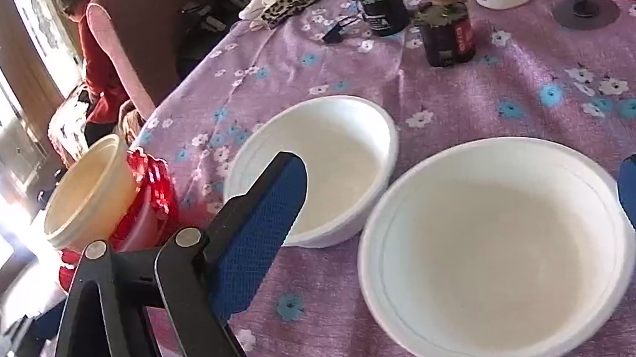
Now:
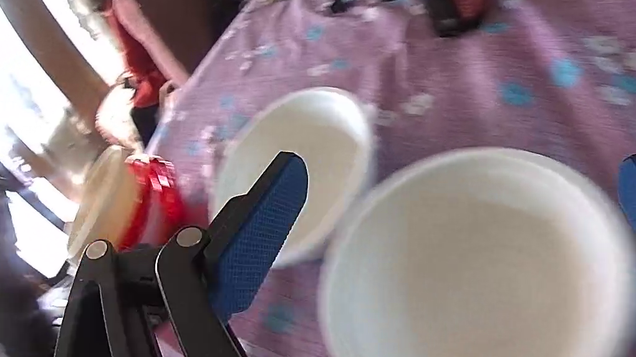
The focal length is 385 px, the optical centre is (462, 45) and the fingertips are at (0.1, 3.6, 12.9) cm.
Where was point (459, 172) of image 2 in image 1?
[478, 157]
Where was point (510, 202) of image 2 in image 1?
[522, 182]
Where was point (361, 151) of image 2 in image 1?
[387, 143]
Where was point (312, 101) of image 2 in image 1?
[327, 106]
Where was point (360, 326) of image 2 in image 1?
[394, 288]
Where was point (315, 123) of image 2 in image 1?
[328, 126]
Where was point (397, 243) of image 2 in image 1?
[421, 218]
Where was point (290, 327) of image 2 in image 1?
[300, 314]
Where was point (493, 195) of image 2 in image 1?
[507, 177]
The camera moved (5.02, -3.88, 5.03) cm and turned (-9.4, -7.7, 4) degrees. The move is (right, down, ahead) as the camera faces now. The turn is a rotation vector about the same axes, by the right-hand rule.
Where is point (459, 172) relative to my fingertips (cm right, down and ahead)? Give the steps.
Match in image 1: (478, 157)
Lens distortion: small
Corrected for the turn = (478, 157) rotated by (9.4, 7.7, -4) degrees = (535, 89)
Shift in y = 89 − 172 = -83 px
Pixels from centre = 89 − 45 = 44 px
Depth = (focal length × move down − pixels from centre × move ahead) / shift = (385 × (-3.88) − 44 × 5.03) / (-83) = (-1493.8 − 221.32) / (-83) = -1715.12 / (-83) = 20.7 cm
Right of the camera ≈ -0.2 cm
Down from the camera ≈ 7.1 cm
Offset = (right, down, depth) − fingertips = (-0.2, 7.1, 20.7) − (0.1, 3.6, 12.9) = (-0.3, 3.5, 7.8) cm
If I closed now, would that point be between the fingertips? no
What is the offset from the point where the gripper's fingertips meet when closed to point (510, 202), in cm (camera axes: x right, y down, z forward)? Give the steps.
Match in image 1: (522, 182)
Lens distortion: small
Corrected for the turn = (522, 182) rotated by (9.4, 7.7, -4) degrees = (580, 111)
Shift in y = 111 − 202 = -91 px
Pixels from centre = 111 − 45 = 66 px
Depth = (focal length × move down − pixels from centre × move ahead) / shift = (385 × (-3.88) − 66 × 5.03) / (-91) = (-1493.8 − 331.98) / (-91) = -1825.78 / (-91) = 20.1 cm
Right of the camera ≈ 2.7 cm
Down from the camera ≈ 8.7 cm
Offset = (right, down, depth) − fingertips = (2.7, 8.7, 20.1) − (0.1, 3.6, 12.9) = (2.6, 5.1, 7.2) cm
If I closed now, would that point be between the fingertips? no
